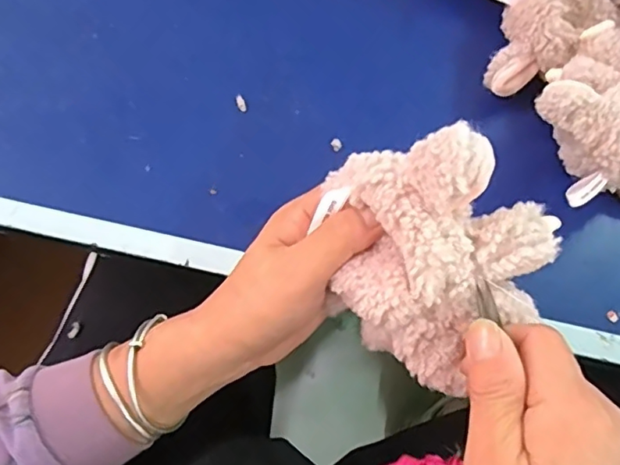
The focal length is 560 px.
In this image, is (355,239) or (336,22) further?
(336,22)

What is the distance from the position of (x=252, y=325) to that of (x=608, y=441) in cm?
16.6

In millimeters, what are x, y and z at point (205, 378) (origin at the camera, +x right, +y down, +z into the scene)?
(-59, 82, 316)

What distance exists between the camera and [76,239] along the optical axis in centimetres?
38.6

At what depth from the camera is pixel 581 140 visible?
36.2cm

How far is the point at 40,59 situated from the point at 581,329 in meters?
0.446

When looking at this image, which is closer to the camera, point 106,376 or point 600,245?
point 106,376

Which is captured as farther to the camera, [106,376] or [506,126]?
[506,126]

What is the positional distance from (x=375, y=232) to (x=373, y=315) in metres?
0.042

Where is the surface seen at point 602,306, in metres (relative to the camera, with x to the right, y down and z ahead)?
(0.200, 0.050, 0.383)

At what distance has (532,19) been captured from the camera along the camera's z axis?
0.406m

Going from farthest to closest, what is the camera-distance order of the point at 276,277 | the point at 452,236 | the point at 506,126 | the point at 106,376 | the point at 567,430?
1. the point at 506,126
2. the point at 106,376
3. the point at 276,277
4. the point at 452,236
5. the point at 567,430

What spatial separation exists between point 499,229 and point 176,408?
20.8cm

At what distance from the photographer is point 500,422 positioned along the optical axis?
0.225 meters

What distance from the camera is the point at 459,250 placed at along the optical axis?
0.254 meters

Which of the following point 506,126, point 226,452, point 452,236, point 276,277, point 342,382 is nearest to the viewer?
point 452,236

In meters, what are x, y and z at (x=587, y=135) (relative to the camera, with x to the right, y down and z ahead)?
(0.178, -0.062, 0.359)

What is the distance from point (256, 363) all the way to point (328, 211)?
100 millimetres

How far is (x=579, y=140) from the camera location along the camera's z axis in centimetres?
36.2

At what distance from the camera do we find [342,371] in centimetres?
89.9

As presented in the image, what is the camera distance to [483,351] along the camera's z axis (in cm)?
24.0

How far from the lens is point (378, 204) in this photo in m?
0.259
